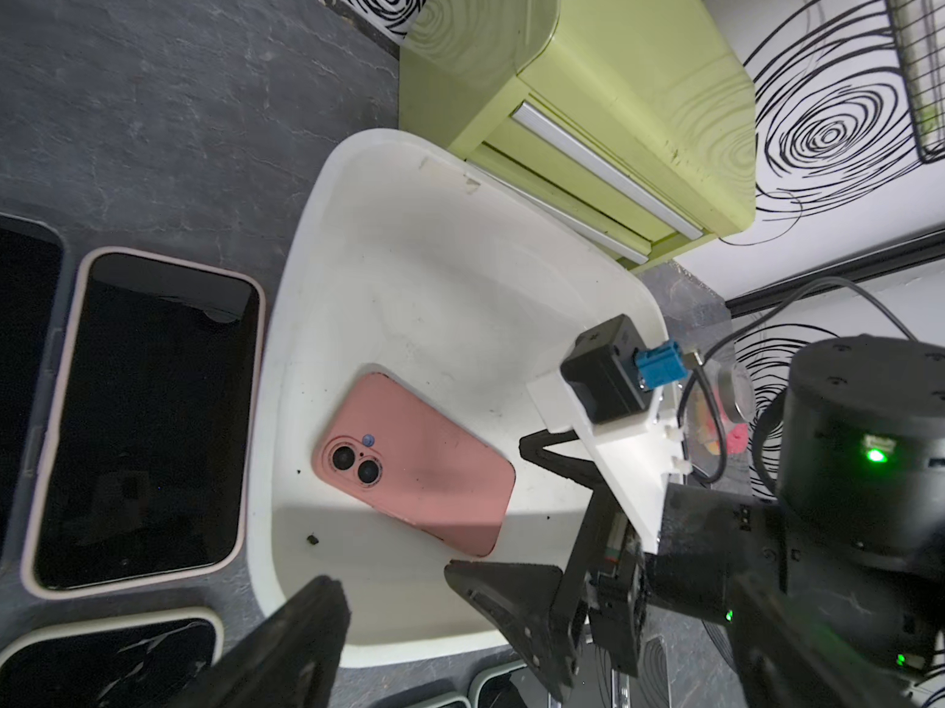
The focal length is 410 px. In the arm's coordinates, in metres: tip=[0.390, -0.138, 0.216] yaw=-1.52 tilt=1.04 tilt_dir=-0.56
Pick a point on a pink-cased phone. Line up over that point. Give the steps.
Pink-cased phone: pixel (393, 453)
Where the gripper would land: (294, 539)
Error right in the image ≈ 0.055 m
Error up in the image ≈ 0.048 m
Image right, in the arm's axes = (cos(yaw), sin(yaw)) = (cos(-1.52), sin(-1.52)) = (0.051, -0.999)
Image up, in the arm's axes = (-sin(yaw), cos(yaw)) = (0.999, 0.051)
Move = error right × image right + error up × image up = 0.055 × (0.051, -0.999) + 0.048 × (0.999, 0.051) = (0.051, -0.052) m
Target = tip + move = (0.390, -0.138) + (0.051, -0.052) = (0.441, -0.190) m
Length of the move = √(0.051² + (-0.052)²) = 0.073 m
Lined up before moving (within 0.02 m)? 0.073 ≥ 0.02, so no
